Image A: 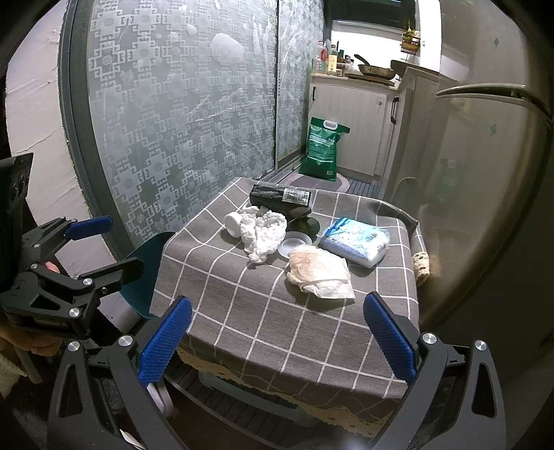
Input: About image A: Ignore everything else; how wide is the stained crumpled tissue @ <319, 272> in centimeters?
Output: 6.4
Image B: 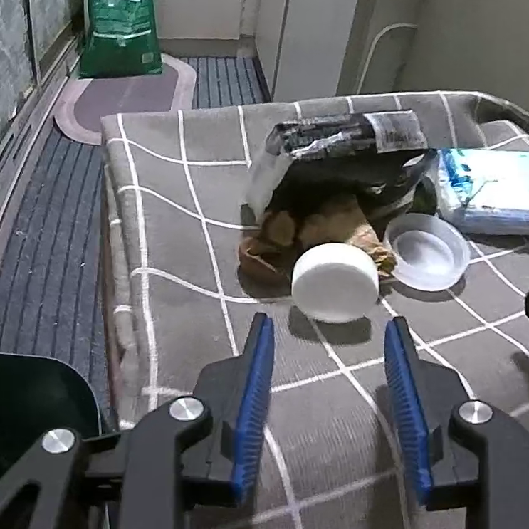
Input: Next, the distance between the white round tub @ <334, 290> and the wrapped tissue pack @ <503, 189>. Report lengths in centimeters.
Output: 12.2
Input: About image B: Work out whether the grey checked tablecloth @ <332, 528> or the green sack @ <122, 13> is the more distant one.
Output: green sack
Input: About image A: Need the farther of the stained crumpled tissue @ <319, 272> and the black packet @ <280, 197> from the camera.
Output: black packet
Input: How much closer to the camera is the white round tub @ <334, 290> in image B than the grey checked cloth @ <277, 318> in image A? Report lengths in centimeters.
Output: 2.5
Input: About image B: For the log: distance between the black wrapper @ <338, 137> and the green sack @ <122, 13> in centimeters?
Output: 124.3
